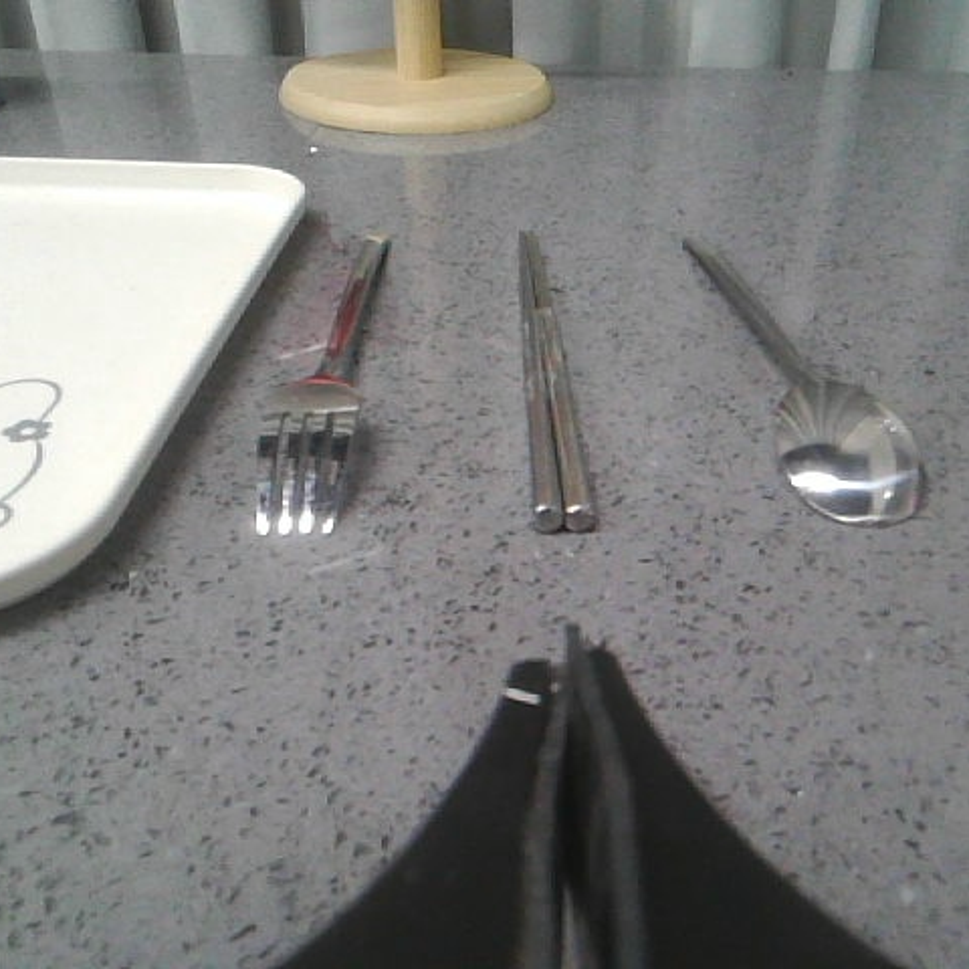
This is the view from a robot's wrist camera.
**Which way and how far, horizontally and vertically, to line the fingers up with the white plate near (83,287)?
a) 162 mm left and 7 mm up
b) 162 mm right and 7 mm up**
a) 162 mm left and 7 mm up

**Is the spoon near (846,453) on the gripper's right or left side?
a) left
b) right**
b) right

**How far forward must the end effector still travel before its fingertips draw even with the fork near (311,412)?
a) 274 mm
b) 141 mm**
b) 141 mm

**Would lining up on the fork near (311,412) mean heading right?
a) Yes
b) No**
b) No

**Is the gripper going to be short of the spoon near (846,453) even after moving 69 mm in the direction it points?
a) Yes
b) No**
a) Yes

